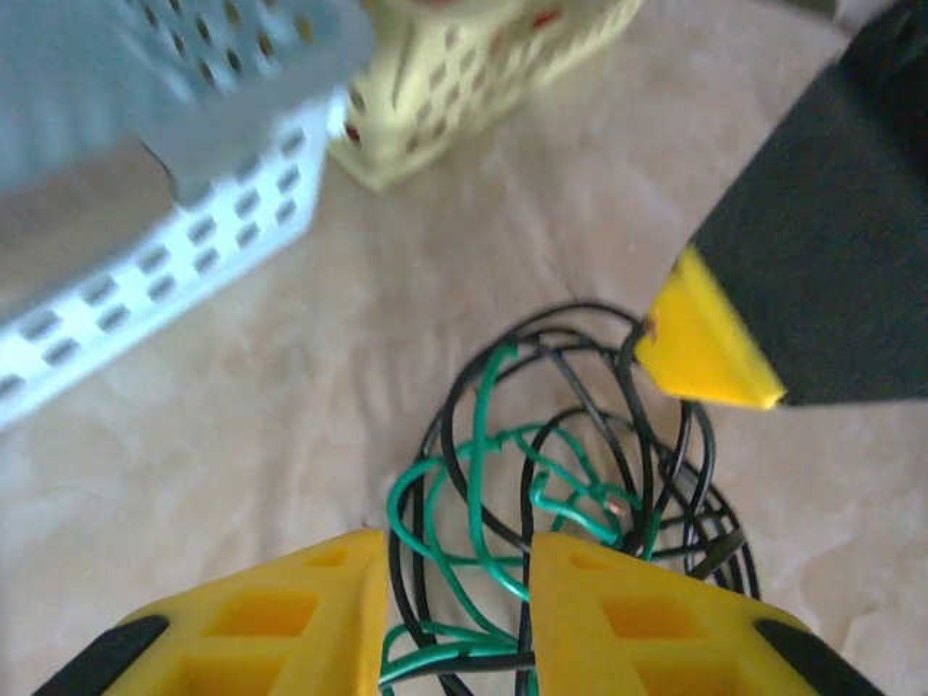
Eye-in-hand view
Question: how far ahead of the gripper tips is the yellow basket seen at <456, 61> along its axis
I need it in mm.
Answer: 129 mm

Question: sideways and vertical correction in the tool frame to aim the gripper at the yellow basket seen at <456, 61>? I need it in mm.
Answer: 1 mm left and 76 mm up

